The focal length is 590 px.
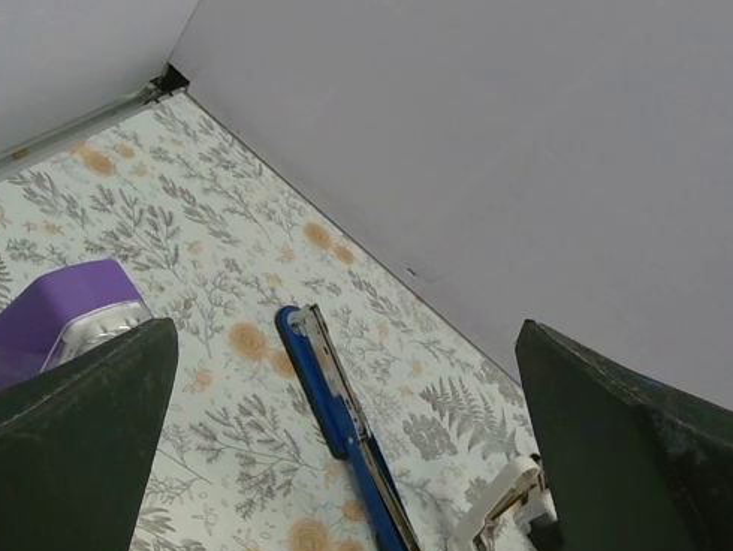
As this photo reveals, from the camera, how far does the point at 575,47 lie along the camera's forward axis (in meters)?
0.592

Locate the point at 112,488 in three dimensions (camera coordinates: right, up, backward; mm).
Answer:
(-48, -41, -111)

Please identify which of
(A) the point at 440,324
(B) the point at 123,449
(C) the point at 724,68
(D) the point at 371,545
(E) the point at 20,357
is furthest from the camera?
(A) the point at 440,324

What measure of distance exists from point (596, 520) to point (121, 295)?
0.665ft

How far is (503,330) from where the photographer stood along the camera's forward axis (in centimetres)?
78.8

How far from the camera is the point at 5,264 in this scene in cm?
43.3

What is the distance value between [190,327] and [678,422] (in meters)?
0.470

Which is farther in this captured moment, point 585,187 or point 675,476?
point 585,187

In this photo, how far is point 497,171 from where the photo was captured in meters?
0.680

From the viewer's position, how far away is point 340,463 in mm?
526

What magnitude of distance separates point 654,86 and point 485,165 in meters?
0.189

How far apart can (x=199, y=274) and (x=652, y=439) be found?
1.664 ft

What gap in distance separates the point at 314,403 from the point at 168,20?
441 mm

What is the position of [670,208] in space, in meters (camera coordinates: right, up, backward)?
(0.334, 0.073, -0.647)

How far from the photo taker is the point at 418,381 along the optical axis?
664mm

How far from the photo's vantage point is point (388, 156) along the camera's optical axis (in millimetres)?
707

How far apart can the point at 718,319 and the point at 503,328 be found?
251 millimetres

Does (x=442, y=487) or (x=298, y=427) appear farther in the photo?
(x=442, y=487)

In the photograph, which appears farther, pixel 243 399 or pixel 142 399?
pixel 243 399

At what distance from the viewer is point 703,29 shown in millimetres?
555

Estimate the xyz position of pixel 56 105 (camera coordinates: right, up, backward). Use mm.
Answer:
(-296, 162, -546)

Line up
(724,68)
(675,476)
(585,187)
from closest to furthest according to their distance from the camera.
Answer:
(675,476), (724,68), (585,187)

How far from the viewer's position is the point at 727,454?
70 mm
